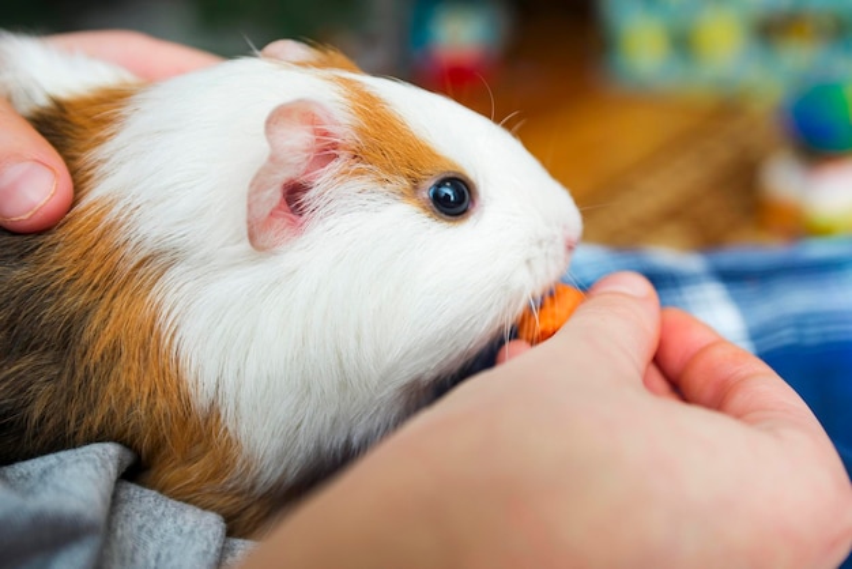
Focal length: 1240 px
Relative to the camera, the carrot piece sits at a depth of 0.242 meters.
